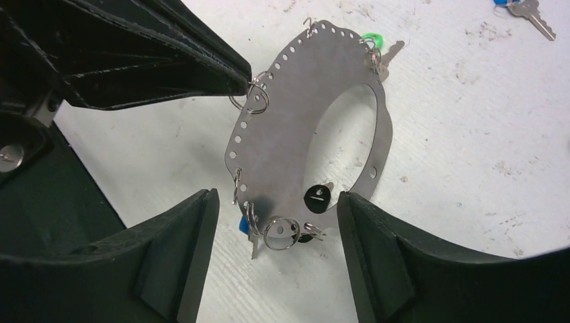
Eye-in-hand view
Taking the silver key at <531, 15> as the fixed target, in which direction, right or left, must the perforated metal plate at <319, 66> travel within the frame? right
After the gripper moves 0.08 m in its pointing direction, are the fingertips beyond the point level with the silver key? no
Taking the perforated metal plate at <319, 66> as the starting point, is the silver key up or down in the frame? up
